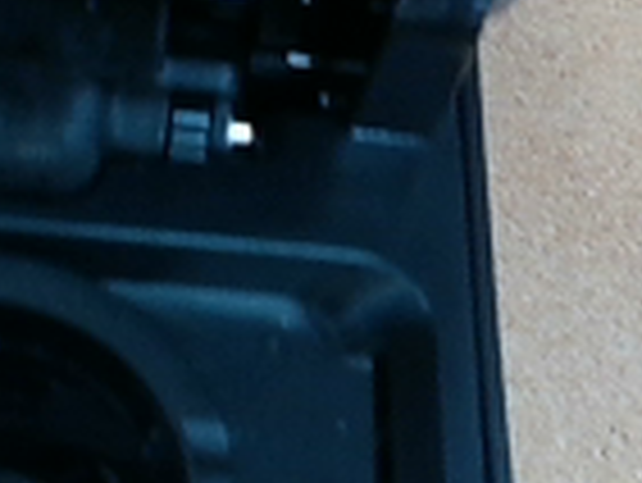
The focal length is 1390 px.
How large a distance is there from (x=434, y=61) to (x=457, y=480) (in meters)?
0.048

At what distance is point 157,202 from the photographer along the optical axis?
164 mm

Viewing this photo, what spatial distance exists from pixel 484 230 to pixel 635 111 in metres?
0.385

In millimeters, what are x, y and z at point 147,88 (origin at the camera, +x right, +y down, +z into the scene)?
(-21, -18, 165)

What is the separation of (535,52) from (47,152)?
1.336 feet

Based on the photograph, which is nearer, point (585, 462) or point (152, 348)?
point (152, 348)

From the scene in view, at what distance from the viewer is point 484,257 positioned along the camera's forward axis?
171 mm

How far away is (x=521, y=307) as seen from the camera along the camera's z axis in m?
0.489

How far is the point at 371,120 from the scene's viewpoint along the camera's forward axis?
17.3cm

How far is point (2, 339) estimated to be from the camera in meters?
0.160

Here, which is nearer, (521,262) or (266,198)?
(266,198)

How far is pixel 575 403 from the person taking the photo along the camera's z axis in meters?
0.476

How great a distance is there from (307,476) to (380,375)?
1.6 cm

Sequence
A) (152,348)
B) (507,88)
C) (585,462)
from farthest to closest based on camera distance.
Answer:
1. (507,88)
2. (585,462)
3. (152,348)

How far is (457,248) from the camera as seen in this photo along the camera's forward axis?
0.170 m

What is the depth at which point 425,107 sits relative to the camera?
0.172 m

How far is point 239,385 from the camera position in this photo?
0.165 m

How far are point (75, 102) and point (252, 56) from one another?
1.24 inches

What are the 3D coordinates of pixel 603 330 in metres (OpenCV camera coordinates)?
(0.097, 0.031, 0.492)

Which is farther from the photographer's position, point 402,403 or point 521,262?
point 521,262

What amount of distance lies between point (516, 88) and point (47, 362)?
0.396 m

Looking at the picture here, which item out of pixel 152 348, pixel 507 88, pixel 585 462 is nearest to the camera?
pixel 152 348

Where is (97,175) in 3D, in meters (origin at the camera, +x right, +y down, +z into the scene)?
(-0.026, -0.008, 0.163)
